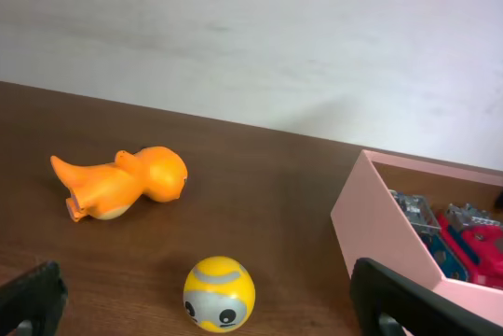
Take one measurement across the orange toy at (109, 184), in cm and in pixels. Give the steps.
True size: about 13.0 cm
Edge pixels: (68, 188), (186, 177)
Size in the image = sqrt((186 - 68)^2 + (188 - 177)^2) = 119 px
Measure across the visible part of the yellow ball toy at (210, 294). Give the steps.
True size: about 5.7 cm
Edge pixels: (183, 294), (254, 294)
Size in the image = 254 - 183 = 71 px
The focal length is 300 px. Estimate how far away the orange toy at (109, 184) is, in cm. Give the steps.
Distance = focal length * true size / size in the image = 300 * 13.0 / 119 = 32.8 cm
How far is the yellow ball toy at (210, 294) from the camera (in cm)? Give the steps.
Distance = focal length * true size / size in the image = 300 * 5.7 / 71 = 24.1 cm
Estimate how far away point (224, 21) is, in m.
0.535
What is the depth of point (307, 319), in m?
0.272
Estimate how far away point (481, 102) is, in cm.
56.9
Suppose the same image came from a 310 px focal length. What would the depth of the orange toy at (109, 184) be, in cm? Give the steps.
Distance = focal length * true size / size in the image = 310 * 13.0 / 119 = 33.9 cm
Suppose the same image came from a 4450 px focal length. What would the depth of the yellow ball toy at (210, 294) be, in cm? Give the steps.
Distance = focal length * true size / size in the image = 4450 * 5.7 / 71 = 357.3 cm
